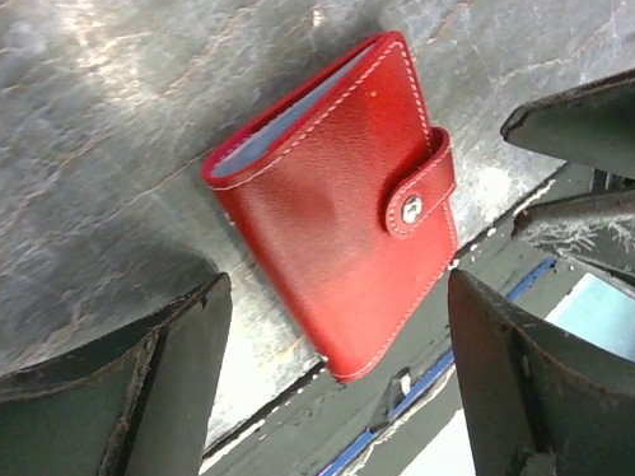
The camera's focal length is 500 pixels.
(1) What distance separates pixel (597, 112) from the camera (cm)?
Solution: 15.0 cm
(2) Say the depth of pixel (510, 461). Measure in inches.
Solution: 3.7 in
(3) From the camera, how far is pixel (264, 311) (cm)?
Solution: 17.0 cm
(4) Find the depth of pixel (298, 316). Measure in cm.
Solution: 16.3 cm
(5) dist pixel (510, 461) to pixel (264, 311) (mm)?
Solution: 95 mm
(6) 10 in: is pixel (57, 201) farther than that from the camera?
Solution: No
